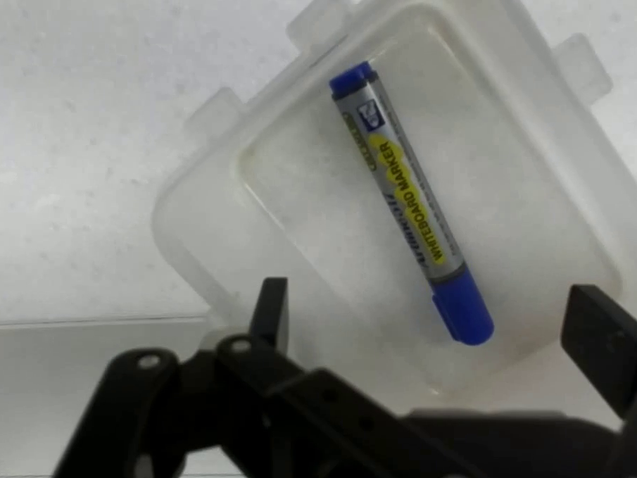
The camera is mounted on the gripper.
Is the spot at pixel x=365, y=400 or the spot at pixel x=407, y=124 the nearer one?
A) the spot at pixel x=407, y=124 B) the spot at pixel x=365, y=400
B)
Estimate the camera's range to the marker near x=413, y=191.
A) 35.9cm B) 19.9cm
B)
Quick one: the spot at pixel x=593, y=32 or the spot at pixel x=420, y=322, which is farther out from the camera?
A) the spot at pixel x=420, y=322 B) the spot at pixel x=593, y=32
A)
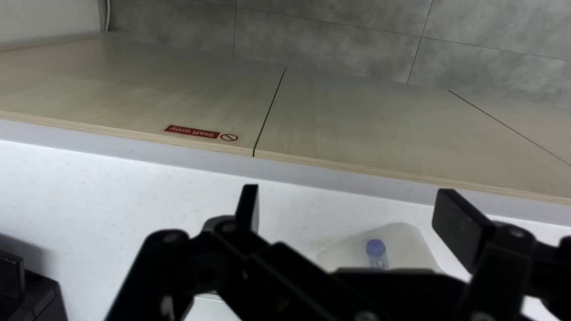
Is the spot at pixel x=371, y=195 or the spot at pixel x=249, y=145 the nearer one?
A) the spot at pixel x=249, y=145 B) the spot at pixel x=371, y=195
B)
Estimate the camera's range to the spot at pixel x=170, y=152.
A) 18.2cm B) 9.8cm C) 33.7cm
C)
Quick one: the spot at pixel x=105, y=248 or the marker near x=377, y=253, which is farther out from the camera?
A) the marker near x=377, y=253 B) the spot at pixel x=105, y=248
B)
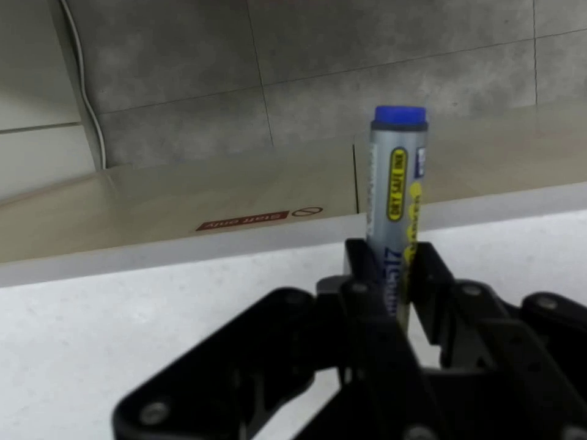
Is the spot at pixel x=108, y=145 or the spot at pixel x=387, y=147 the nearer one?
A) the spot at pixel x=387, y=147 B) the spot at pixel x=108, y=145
A)
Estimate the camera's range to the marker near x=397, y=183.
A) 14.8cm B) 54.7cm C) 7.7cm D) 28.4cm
A)
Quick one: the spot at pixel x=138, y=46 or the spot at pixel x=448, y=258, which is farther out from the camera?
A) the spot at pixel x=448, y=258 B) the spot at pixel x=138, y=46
B)
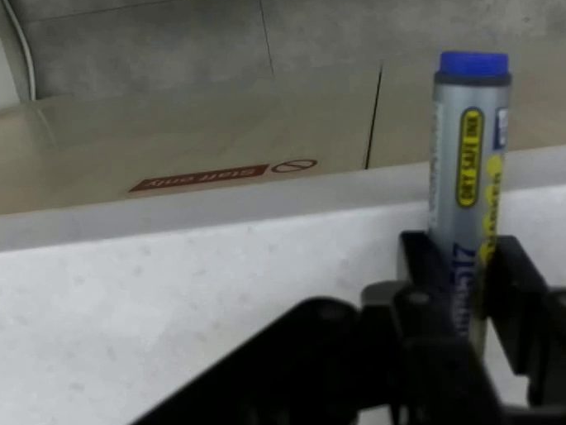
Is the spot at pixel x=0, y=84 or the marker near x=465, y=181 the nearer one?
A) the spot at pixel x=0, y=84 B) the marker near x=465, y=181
B)
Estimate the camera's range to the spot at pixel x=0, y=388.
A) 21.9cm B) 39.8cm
A)
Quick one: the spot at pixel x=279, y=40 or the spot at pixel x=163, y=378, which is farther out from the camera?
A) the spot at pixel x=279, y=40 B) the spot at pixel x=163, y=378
A)
